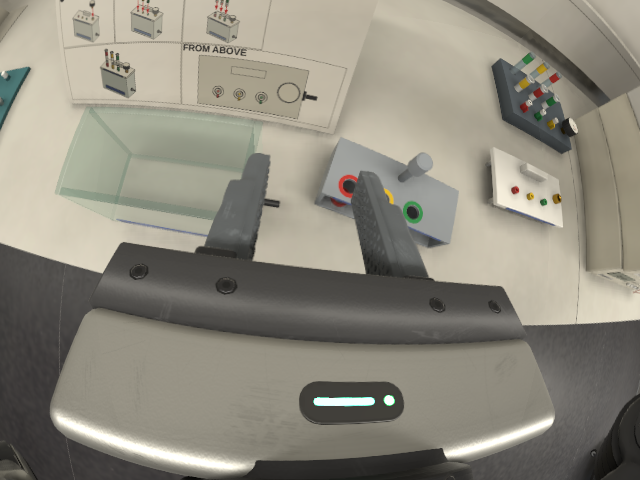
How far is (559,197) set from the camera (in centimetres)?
39.9

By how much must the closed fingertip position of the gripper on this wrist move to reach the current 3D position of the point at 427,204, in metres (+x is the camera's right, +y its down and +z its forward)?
(0.132, -0.010, 0.181)

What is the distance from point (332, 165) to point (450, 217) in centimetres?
15.8

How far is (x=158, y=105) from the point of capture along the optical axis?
32.7cm

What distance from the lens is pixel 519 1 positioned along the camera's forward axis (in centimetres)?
41.3

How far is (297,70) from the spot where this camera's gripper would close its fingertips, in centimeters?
22.5

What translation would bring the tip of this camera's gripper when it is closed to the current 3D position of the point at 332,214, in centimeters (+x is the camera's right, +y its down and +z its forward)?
(1.9, 0.1, 21.0)

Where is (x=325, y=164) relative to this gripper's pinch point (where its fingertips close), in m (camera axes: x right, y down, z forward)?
(0.011, -0.065, 0.217)

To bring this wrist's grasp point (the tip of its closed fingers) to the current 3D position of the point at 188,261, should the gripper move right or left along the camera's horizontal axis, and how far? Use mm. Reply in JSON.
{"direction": "left", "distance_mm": 26}

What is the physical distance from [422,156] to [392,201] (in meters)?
0.067

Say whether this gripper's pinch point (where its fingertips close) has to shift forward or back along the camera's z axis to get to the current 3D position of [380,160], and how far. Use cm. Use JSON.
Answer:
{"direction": "forward", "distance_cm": 17.7}

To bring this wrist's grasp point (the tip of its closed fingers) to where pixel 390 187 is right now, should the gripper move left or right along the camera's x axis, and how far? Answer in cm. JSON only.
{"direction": "right", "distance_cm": 8.5}

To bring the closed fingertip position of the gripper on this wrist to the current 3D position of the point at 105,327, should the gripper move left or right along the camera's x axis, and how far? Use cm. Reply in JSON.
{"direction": "left", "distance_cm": 3.7}

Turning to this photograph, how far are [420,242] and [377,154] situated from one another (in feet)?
0.430

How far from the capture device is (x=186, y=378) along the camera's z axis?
1.64 inches

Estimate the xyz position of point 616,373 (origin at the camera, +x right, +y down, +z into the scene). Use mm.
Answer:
(3163, 1424, 1696)

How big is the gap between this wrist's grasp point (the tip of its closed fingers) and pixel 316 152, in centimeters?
23.2

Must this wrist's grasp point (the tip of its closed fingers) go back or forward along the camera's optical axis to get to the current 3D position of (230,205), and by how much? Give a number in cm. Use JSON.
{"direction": "back", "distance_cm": 4.8}

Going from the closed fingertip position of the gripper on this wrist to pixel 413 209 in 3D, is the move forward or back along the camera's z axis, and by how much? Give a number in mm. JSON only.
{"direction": "forward", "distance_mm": 227}

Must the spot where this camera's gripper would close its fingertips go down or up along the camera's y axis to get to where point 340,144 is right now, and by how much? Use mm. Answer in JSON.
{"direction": "up", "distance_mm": 77}
